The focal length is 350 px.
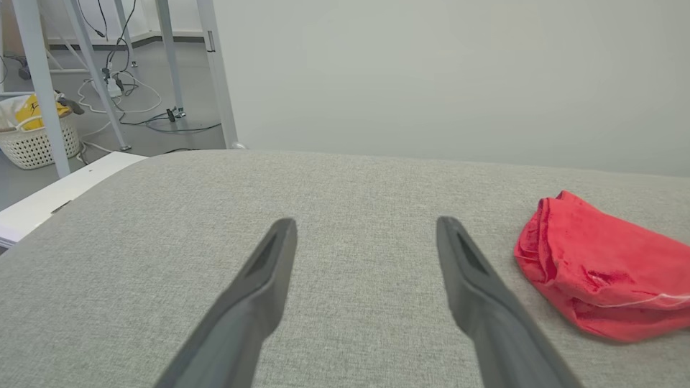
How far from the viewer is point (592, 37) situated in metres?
0.515

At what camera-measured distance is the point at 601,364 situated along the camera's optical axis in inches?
7.51

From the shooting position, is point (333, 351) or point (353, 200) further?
point (353, 200)

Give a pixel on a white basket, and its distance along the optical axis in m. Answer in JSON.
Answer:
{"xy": [29, 138], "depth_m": 1.146}

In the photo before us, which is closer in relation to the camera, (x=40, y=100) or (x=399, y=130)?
(x=399, y=130)

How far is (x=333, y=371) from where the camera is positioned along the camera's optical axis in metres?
0.193

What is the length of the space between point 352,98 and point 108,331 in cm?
52.2

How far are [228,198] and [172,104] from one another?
1.599 m

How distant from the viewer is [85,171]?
80.5 cm

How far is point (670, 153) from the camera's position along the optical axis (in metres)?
0.586

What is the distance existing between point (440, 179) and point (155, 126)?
57.68 inches

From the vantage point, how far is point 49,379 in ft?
0.636

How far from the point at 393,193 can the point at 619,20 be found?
0.463 m

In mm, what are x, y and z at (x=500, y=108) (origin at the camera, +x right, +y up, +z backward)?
(268, 147, -598)

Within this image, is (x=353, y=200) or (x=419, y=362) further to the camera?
(x=353, y=200)

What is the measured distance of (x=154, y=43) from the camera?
9.809 ft

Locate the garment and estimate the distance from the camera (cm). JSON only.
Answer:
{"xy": [619, 274], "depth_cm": 21.2}

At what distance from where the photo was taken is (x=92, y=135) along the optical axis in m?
1.388

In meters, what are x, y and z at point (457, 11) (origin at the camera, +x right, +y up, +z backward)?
(0.171, 0.278, -0.532)
